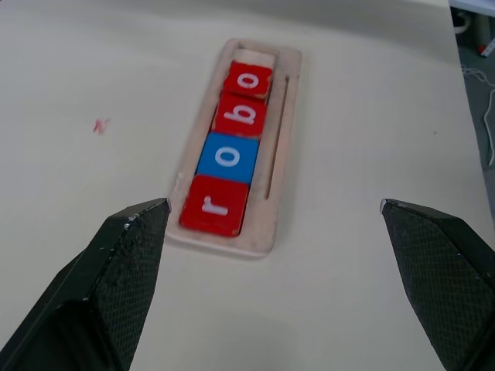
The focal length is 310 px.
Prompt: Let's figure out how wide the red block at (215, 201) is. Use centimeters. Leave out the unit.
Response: 3.0

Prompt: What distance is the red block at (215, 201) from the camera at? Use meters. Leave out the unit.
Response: 0.164

